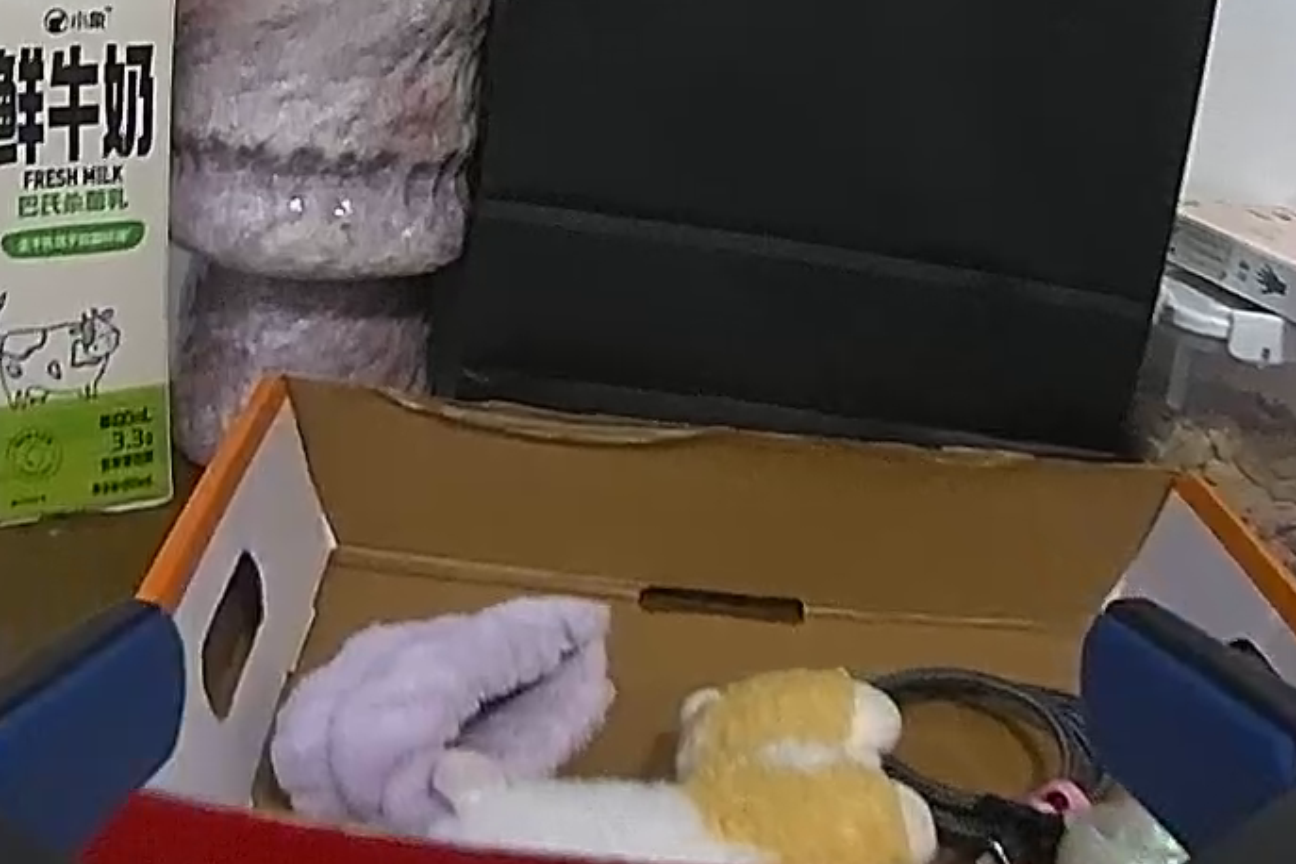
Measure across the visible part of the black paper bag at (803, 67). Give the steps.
Actual size ≈ 25.1 cm
Opposite edges: (498, 12), (1187, 137)
Size in the image = sqrt((1187 - 498)^2 + (137 - 12)^2) = 700 px
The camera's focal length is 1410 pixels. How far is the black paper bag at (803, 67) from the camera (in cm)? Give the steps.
Depth = focal length * actual size / size in the image = 1410 * 25.1 / 700 = 50.6 cm
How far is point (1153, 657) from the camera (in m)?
0.12
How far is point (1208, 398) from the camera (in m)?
0.53
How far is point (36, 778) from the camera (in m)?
0.11
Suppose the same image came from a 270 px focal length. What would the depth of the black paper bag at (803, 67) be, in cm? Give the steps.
Depth = focal length * actual size / size in the image = 270 * 25.1 / 700 = 9.7 cm
